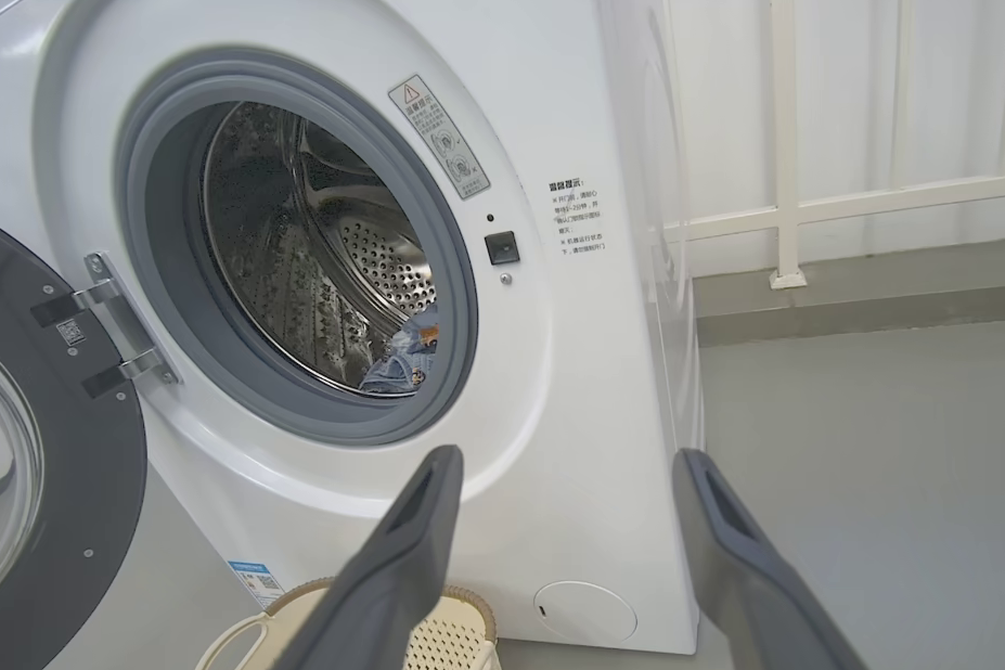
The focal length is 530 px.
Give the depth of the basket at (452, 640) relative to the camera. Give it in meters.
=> The basket at (452, 640) sits about 0.571 meters away.
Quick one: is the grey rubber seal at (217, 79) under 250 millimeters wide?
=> no
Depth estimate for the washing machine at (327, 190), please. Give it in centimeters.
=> Approximately 75.3 centimeters.
